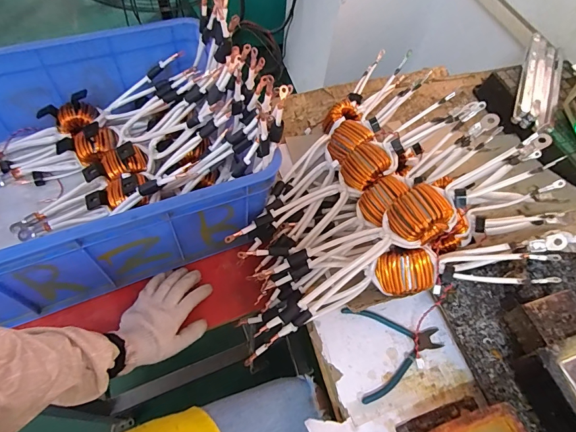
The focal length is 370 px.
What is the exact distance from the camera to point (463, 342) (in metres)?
0.55

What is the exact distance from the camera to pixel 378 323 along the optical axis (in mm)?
556

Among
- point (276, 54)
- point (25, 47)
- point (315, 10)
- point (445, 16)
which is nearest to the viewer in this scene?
point (25, 47)

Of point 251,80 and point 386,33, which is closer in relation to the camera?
point 251,80

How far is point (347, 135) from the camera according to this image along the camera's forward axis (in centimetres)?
65.7

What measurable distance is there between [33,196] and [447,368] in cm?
79.1

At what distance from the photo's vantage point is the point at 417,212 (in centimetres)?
49.1

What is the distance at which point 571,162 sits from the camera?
721 millimetres

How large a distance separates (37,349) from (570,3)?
129.7 cm

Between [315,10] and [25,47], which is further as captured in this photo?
[315,10]

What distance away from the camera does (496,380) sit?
521 millimetres

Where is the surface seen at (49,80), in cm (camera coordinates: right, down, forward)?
(-45.6, -25.9, 69.7)

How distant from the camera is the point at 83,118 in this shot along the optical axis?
71.7cm

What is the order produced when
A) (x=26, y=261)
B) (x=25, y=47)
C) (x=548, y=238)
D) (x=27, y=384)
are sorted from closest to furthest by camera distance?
(x=27, y=384) < (x=26, y=261) < (x=548, y=238) < (x=25, y=47)

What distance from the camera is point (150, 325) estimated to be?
22.17 inches

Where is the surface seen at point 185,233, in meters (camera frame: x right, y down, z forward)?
(-0.172, 0.029, 0.613)

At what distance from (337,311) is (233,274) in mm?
207

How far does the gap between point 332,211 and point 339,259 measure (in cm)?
8.4

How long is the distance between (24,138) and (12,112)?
52 mm

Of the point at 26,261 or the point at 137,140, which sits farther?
the point at 137,140

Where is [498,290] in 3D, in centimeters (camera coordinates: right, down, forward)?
(34.5, 12.1, 59.9)

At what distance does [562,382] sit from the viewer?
17.60 inches

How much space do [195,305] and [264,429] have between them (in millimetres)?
220
